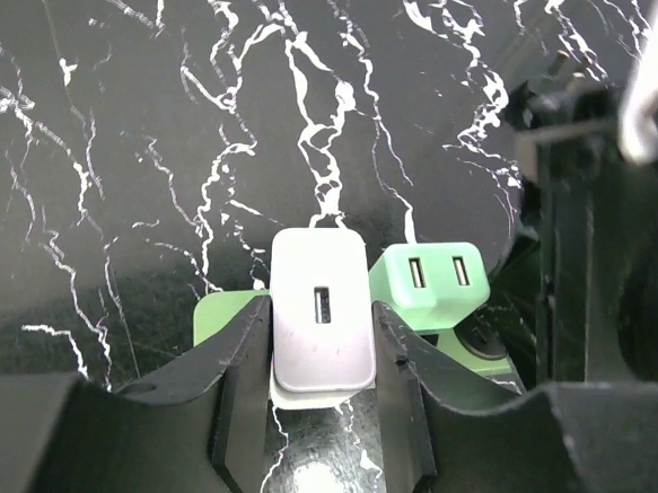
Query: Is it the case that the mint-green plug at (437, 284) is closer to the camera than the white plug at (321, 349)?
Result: no
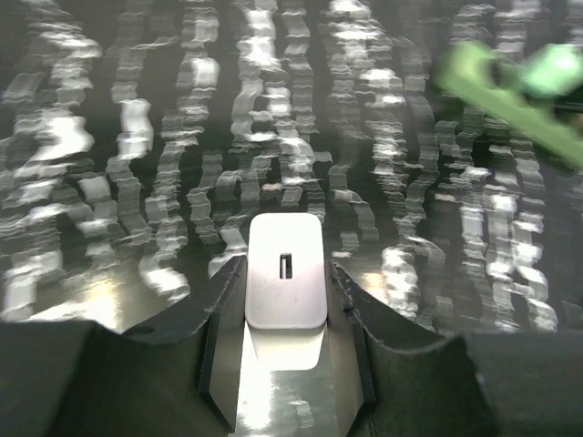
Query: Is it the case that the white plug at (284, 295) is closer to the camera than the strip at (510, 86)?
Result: yes
